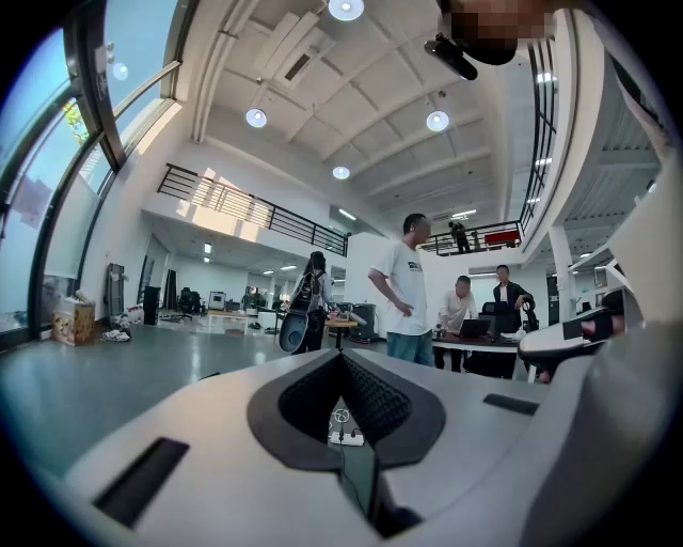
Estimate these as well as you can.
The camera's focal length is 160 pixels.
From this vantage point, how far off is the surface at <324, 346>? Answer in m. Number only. 3.211
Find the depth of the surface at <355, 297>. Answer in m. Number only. 4.799
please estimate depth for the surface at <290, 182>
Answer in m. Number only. 4.401
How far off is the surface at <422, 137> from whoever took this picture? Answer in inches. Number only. 143.8
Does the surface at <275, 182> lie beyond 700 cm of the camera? No
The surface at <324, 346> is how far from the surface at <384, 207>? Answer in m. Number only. 6.344
